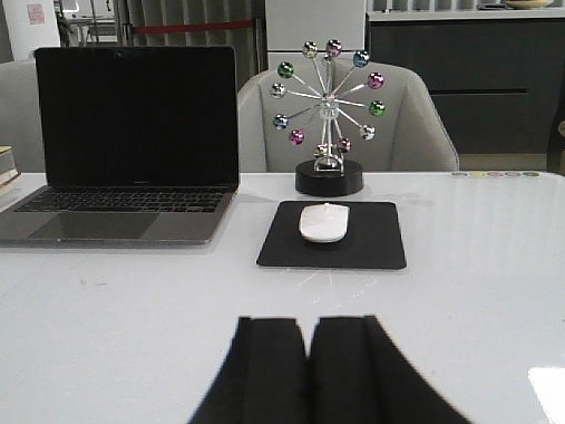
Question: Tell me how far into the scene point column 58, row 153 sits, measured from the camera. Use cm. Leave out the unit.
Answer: 85.7

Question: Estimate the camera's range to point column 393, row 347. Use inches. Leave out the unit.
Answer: 4.2

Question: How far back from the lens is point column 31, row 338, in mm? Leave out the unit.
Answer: 490

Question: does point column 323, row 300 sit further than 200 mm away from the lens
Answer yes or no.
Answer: Yes

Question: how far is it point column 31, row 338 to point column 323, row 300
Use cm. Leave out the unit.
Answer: 26.3

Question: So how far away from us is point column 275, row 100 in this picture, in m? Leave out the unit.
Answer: 1.045

